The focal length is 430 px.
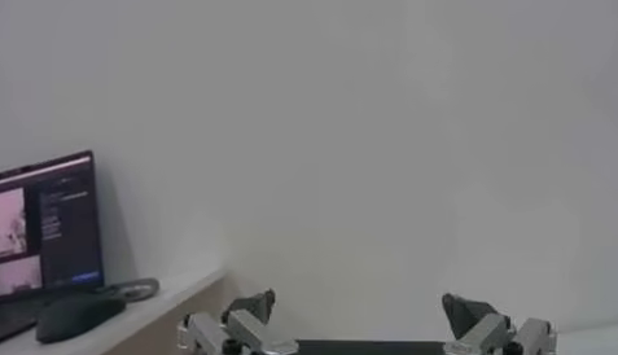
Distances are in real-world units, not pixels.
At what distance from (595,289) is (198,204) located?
67.1 cm

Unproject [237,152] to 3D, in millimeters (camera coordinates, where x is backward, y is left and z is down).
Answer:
(-762, 123, -43)

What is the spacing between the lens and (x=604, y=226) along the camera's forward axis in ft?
1.963

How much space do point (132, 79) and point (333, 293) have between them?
1.751ft

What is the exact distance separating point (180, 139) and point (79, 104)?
0.225 metres

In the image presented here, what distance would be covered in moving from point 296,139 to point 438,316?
1.239 feet

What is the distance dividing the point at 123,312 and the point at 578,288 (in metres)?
0.661

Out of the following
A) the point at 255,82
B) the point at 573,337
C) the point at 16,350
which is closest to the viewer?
the point at 16,350

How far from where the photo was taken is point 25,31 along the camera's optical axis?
2.894 ft

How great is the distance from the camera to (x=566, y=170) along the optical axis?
2.004ft

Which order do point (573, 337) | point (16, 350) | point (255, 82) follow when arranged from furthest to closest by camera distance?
1. point (255, 82)
2. point (573, 337)
3. point (16, 350)

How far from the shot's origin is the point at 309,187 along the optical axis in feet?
2.382

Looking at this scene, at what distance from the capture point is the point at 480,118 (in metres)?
0.645

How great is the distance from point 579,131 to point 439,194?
0.227 metres

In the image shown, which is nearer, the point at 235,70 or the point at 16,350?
the point at 16,350

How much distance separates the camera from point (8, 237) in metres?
0.854

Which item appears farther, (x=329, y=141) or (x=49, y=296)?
(x=49, y=296)

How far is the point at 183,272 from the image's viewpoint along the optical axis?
31.44 inches

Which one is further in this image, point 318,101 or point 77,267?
point 77,267

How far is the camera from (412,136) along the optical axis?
2.213 feet

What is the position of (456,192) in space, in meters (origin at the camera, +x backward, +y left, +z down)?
(-0.657, -0.235, 0.024)

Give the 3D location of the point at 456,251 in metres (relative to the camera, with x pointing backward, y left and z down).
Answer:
(-0.659, -0.237, 0.119)

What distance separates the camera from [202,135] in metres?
0.781
